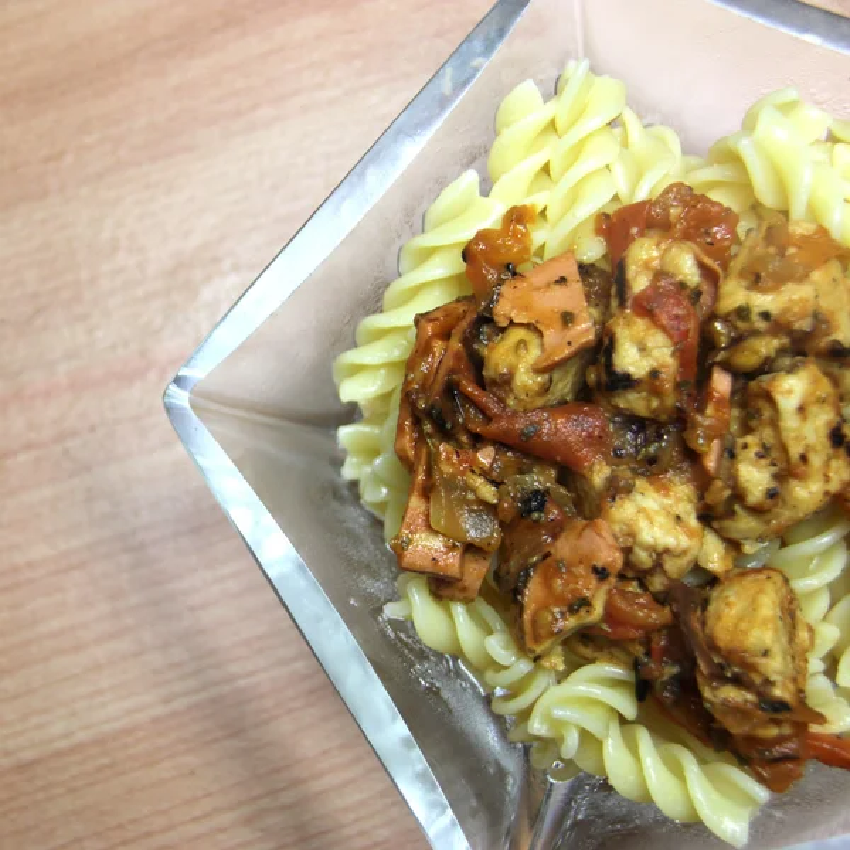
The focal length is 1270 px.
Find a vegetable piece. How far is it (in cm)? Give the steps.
Pixel: (425, 370)
Edges: (398, 458), (449, 302)
Apparent size = sqrt((449 - 398)**2 + (458 - 302)**2) = 164 px
Actual size ~ 2.5 cm
Depth = focal length * actual size / apparent size = 1270 * 2.5 / 164 = 19.4 cm
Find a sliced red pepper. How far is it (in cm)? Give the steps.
Pixel: (543, 428)
Edges: (458, 388), (609, 445)
Apparent size = sqrt((609 - 458)**2 + (445 - 388)**2) = 161 px
Actual size ~ 2.4 cm
Depth = focal length * actual size / apparent size = 1270 * 2.4 / 161 = 18.9 cm
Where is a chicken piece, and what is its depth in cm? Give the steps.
Pixel: (752, 653)
Edges: (737, 570), (768, 737)
Apparent size = sqrt((768 - 737)**2 + (737 - 570)**2) = 170 px
Actual size ~ 2.4 cm
Depth = focal length * actual size / apparent size = 1270 * 2.4 / 170 = 17.9 cm
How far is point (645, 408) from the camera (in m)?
0.184
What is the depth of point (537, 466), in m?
0.190
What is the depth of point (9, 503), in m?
0.254
